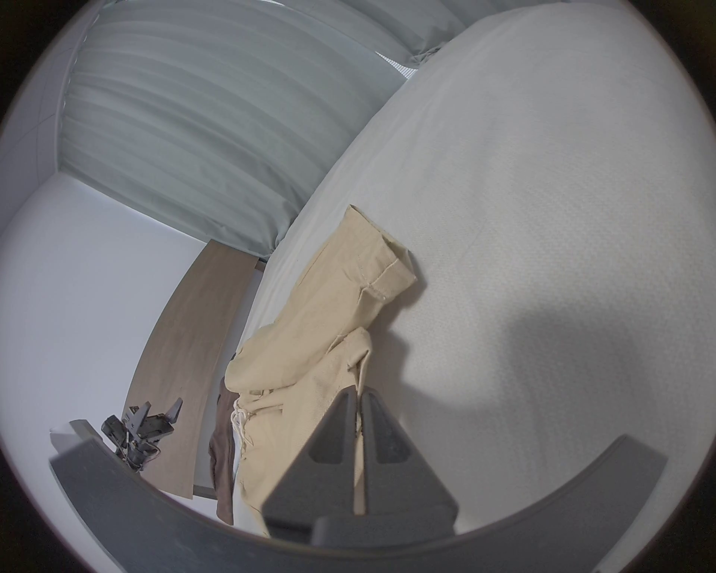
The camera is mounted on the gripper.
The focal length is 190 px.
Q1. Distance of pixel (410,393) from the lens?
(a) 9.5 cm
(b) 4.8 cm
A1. a

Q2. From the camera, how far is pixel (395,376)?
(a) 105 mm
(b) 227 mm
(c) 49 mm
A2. a

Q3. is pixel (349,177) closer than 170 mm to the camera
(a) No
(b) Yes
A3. a

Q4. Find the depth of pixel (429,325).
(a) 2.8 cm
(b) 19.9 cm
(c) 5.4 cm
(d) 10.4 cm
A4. d

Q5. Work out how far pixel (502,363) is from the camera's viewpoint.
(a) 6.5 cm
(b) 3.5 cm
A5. a

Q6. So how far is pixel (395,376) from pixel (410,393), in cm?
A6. 1.4 cm.

